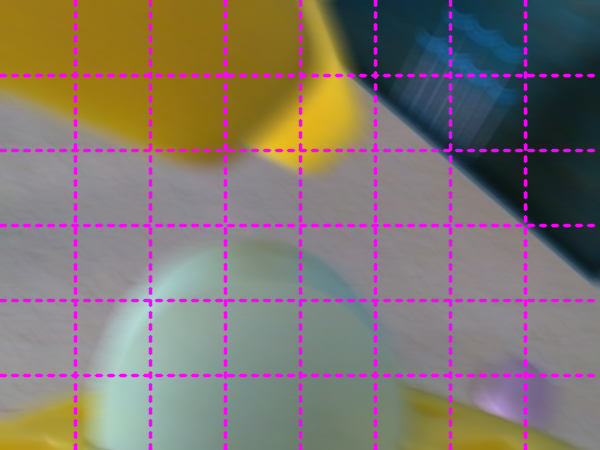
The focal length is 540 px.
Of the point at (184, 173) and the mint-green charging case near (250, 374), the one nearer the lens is the mint-green charging case near (250, 374).
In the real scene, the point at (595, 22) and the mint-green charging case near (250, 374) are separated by 57.4 centimetres, point to point.
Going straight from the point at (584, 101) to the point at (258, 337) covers 57.4 centimetres.
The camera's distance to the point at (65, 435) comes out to 7.0 centimetres.
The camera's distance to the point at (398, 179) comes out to 59.5 centimetres.
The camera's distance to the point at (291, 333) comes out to 6.5 centimetres.
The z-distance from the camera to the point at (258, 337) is 6.5 centimetres.
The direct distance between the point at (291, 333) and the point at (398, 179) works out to 54.4 centimetres.
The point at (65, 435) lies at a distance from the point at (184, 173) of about 45.4 centimetres.
